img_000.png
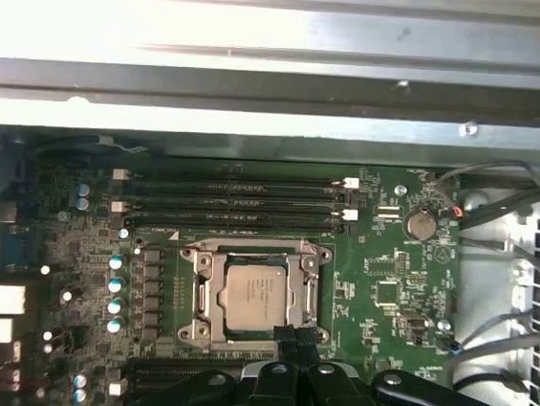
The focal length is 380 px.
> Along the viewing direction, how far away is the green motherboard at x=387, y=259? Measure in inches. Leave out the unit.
10.6
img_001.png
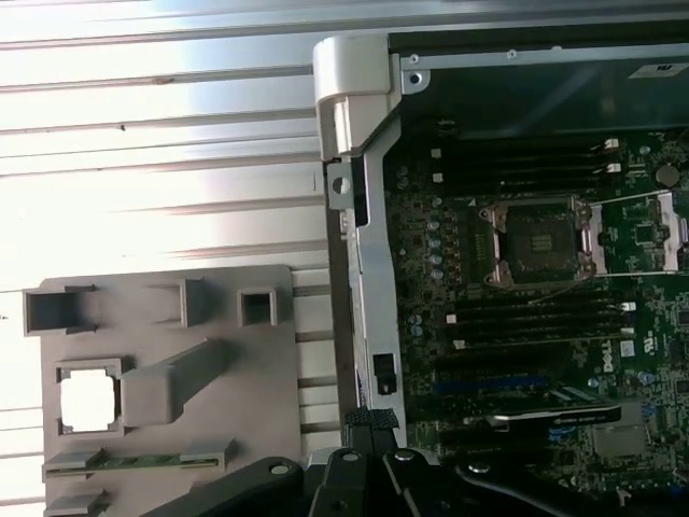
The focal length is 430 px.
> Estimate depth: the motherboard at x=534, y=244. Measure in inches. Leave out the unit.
14.1
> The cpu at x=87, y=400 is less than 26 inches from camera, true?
Yes.
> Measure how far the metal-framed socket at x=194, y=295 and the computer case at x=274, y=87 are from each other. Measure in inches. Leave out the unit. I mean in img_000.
7.0
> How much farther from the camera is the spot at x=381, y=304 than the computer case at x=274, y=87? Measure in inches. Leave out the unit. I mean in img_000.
6.2
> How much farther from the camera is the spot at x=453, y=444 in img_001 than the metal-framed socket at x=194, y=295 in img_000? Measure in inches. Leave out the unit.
4.0
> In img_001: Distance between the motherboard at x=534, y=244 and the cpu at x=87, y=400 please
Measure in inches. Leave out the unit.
15.5
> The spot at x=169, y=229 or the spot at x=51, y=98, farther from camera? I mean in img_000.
spot at x=169, y=229
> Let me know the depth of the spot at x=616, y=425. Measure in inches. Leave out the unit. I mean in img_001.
13.8
